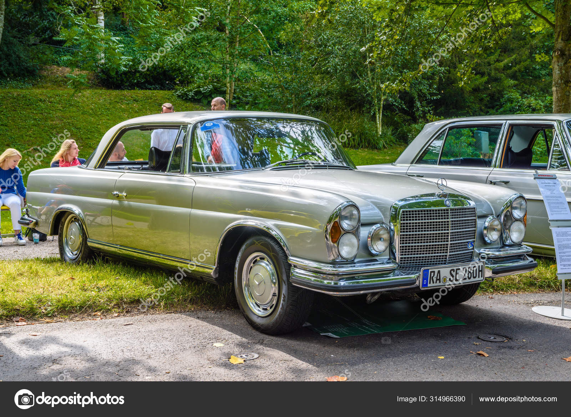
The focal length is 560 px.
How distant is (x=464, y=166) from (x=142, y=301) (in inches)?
174

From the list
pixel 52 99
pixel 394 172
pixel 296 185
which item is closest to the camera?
pixel 296 185

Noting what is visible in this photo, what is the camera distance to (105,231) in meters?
5.92

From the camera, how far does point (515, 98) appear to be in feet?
81.8

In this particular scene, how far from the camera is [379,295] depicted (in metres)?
4.15

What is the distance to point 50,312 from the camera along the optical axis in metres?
4.98

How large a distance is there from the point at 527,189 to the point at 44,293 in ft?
17.7

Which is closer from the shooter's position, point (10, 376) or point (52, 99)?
point (10, 376)

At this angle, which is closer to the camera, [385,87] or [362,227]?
[362,227]

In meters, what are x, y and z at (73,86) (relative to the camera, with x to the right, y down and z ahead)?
(-6.32, -3.62, 16.58)

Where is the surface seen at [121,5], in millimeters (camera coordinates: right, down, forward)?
(-4856, -5985, 16422)

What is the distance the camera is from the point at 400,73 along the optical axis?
1956cm

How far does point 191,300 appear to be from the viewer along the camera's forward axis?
5445mm

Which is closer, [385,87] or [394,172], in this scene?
[394,172]

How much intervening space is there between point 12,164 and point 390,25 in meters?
7.23

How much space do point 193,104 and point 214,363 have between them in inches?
801

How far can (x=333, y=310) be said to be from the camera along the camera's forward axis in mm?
5223

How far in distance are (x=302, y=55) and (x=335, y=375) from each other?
1625 centimetres

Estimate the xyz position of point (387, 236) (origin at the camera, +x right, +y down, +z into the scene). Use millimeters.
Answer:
(751, 210, 4109)

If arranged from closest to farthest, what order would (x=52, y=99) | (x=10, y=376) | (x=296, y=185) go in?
1. (x=10, y=376)
2. (x=296, y=185)
3. (x=52, y=99)

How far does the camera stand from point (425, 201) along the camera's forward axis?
429 centimetres

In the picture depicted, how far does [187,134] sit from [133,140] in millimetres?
1459

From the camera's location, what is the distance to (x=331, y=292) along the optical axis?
380 cm
